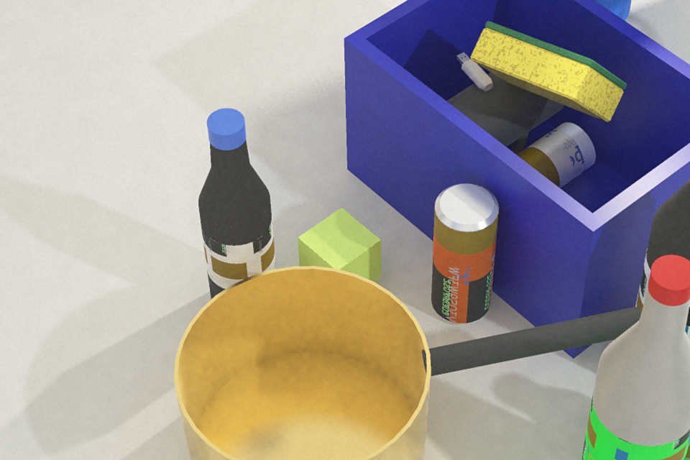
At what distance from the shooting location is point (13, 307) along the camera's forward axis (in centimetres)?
141.1

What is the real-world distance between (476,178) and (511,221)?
4.7 centimetres

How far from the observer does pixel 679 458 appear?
3.806 ft

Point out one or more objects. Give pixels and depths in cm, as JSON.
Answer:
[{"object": "plug", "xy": [475, 72], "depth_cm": 143.2}, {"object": "cube", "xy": [341, 246], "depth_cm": 138.1}]

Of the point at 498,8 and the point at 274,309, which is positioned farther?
the point at 498,8

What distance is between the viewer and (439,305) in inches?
54.27

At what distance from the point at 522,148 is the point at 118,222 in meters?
0.390

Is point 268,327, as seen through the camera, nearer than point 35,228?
Yes

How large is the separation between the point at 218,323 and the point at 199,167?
0.885 ft

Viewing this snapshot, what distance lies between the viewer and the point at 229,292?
1.274 meters

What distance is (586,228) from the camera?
1239 mm

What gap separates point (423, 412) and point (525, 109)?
0.352m

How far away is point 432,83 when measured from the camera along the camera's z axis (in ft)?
4.921

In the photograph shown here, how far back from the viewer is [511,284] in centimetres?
138.0

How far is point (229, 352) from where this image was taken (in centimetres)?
132.5

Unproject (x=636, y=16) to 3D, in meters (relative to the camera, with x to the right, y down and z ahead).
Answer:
(0.306, -0.224, 1.647)

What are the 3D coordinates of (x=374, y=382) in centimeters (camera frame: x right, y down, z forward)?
(2.6, 13.0, 134.5)

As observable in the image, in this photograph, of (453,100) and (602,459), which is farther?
(453,100)
